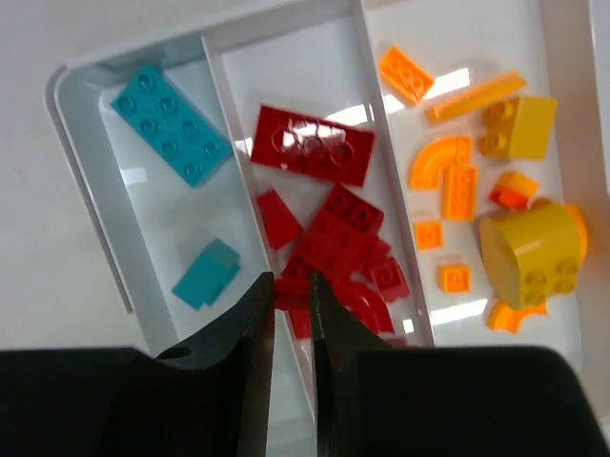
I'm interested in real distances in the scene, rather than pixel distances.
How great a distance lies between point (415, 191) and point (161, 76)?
0.511 ft

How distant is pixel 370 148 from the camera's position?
7.85 inches

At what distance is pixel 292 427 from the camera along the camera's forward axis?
0.26 metres

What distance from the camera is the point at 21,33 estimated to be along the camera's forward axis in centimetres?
21.8

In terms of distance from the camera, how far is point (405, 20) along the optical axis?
0.681ft

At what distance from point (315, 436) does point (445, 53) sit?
25.7cm

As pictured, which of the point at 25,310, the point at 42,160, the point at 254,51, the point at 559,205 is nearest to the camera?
the point at 559,205

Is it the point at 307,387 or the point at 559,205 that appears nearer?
the point at 559,205

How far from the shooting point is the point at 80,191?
7.61 inches

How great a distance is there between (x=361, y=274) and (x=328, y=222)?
41 millimetres

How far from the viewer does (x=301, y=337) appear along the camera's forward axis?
0.753 ft

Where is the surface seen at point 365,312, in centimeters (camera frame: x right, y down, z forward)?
(3.5, 4.9, 22.4)

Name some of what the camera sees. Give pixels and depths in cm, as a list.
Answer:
- tray (67,105): 19.1 cm
- wall parting teal legos (234,126): 20.8 cm

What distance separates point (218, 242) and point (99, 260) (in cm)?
8.7

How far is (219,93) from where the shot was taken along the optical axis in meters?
0.20

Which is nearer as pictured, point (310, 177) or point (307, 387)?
point (310, 177)

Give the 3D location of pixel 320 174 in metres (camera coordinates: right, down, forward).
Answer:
(0.007, -0.031, 0.205)

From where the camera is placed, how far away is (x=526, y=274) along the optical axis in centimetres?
18.7
